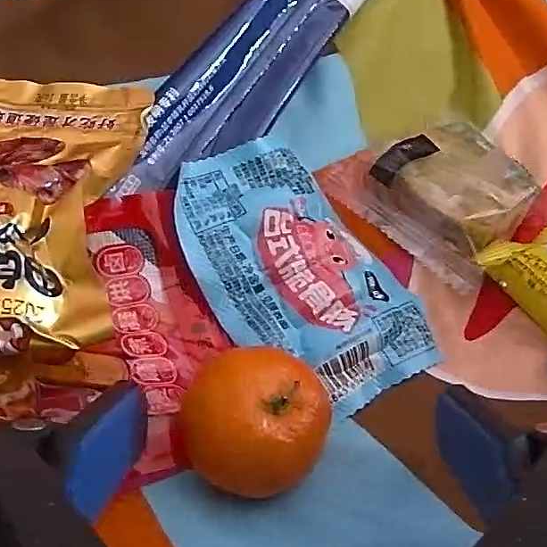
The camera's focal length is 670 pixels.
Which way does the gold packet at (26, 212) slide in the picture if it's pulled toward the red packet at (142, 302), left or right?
Right.
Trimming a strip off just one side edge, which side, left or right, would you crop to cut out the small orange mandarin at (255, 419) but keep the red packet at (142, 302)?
Right.
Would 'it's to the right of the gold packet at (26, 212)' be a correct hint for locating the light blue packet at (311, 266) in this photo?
Yes.
